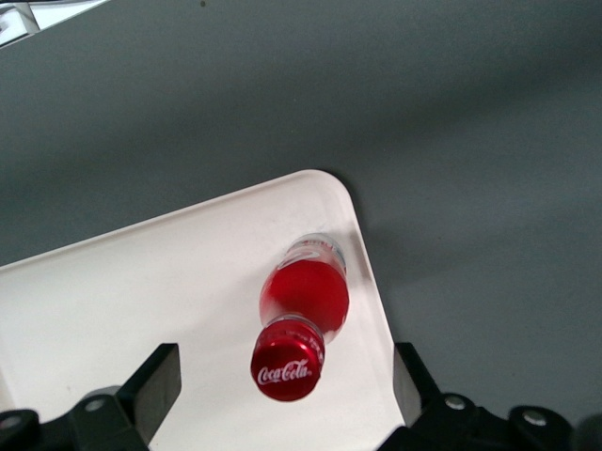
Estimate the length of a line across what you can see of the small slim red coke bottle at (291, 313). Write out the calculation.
Real size ≈ 4.7 cm
Edge pixels: (259, 299), (337, 333)
Apparent size = √((337 − 259)² + (333 − 299)²) = 85 px
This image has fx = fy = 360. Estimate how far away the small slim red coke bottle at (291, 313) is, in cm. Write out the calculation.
Depth = focal length × real size / apparent size = 360 × 4.7 / 85 = 19.9 cm
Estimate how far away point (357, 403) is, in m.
0.322
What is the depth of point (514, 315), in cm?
31.0
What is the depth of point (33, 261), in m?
0.323
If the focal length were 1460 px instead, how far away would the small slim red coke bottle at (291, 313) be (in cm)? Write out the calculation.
Depth = focal length × real size / apparent size = 1460 × 4.7 / 85 = 80.7 cm
